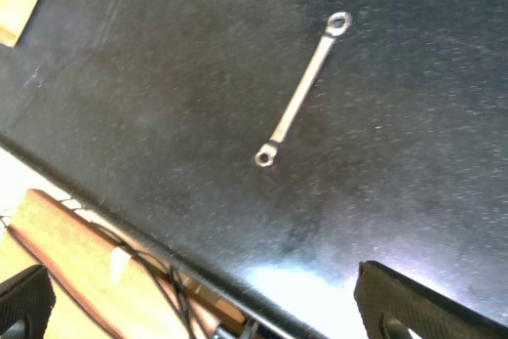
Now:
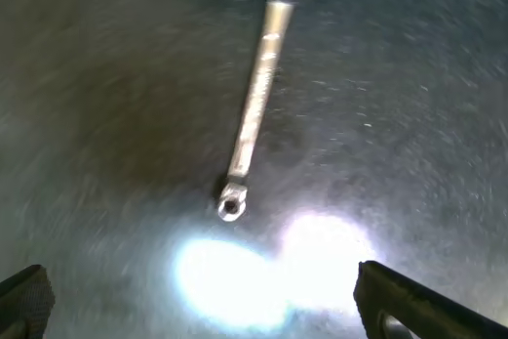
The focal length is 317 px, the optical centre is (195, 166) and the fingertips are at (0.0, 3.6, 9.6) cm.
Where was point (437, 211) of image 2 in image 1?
[421, 201]
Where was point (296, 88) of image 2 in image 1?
[330, 94]
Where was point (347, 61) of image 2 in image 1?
[372, 82]
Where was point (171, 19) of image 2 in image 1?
[259, 41]
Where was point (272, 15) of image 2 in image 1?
[322, 45]
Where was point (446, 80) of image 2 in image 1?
[449, 106]
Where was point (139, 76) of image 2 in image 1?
[231, 72]
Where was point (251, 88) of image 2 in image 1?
[297, 88]
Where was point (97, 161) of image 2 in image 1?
[194, 117]
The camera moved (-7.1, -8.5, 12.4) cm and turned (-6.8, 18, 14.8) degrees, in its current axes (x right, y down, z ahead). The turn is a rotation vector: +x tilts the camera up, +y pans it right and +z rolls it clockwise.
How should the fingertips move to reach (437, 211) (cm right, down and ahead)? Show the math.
Match in image 1: (421, 201)
Lens distortion: small
Without the rotation = (421, 201) rotated by (6.8, -18, -14.8) degrees = (293, 122)
Disparity in x = 293 - 437 = -144 px
Pixels from centre = 293 - 195 = 98 px
Depth = (focal length * move right - pixels from centre * move ahead) / disparity = (317 * (-7.1) - 98 * 12.4) / (-144) = (-2250.7 - 1215.2) / (-144) = -3465.9 / (-144) = 24.1 cm
Right of the camera: about 18.6 cm
Down from the camera: about 3.4 cm
From the fingertips = (right, down, depth) - fingertips = (18.6, 3.4, 24.1) - (0.0, 3.6, 9.6) = (18.6, -0.2, 14.5) cm
Is that point where the fingertips would close? no
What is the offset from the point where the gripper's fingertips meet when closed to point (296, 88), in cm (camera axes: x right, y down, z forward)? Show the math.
Match in image 1: (330, 94)
Lens distortion: small
Without the rotation = (330, 94) rotated by (6.8, -18, -14.8) degrees = (201, 41)
Disparity in x = 201 - 296 = -95 px
Pixels from centre = 201 - 195 = 6 px
Depth = (focal length * move right - pixels from centre * move ahead) / disparity = (317 * (-7.1) - 6 * 12.4) / (-95) = (-2250.7 - 74.4) / (-95) = -2325.1 / (-95) = 24.5 cm
Right of the camera = (x - centre x) * depth / focal length = (296 - 195) * 24.5 / 317 = 7.8 cm
Down from the camera = (y - centre y) * depth / focal length = (88 - 166) * 24.5 / 317 = -6.0 cm
From the fingertips = (right, down, depth) - fingertips = (7.8, -6.0, 24.5) - (0.0, 3.6, 9.6) = (7.8, -9.6, 14.9) cm
Is that point where the fingertips would close? no
